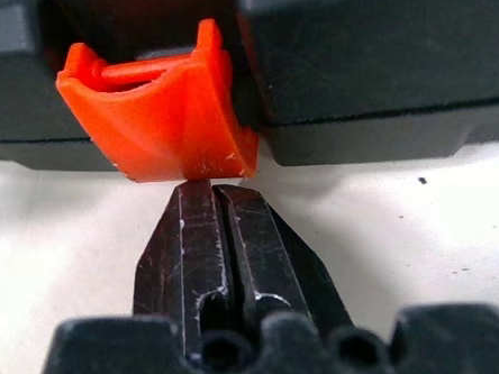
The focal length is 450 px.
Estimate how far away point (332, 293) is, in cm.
6.8
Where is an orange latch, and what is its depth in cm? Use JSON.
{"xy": [160, 113], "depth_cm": 7.7}
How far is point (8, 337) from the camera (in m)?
0.120
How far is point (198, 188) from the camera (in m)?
0.098
